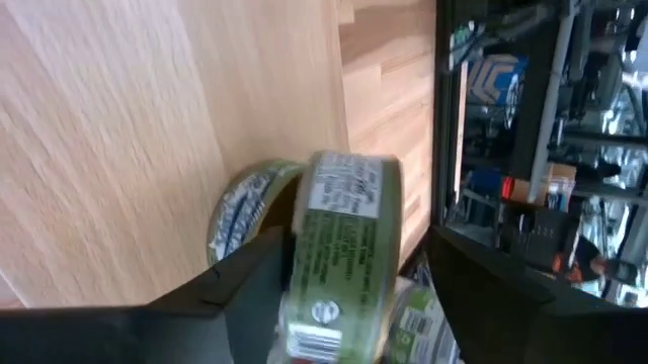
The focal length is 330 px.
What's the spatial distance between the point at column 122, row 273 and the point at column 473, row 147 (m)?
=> My estimate is 3.329 m.
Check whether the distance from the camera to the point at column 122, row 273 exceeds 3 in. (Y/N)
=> Y
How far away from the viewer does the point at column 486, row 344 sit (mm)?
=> 74 mm.
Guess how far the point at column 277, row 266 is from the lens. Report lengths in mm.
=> Close to 89 mm.
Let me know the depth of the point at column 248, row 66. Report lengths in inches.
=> 6.4 in, roughly.
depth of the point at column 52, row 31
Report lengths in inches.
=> It's roughly 4.0 in from the lens.
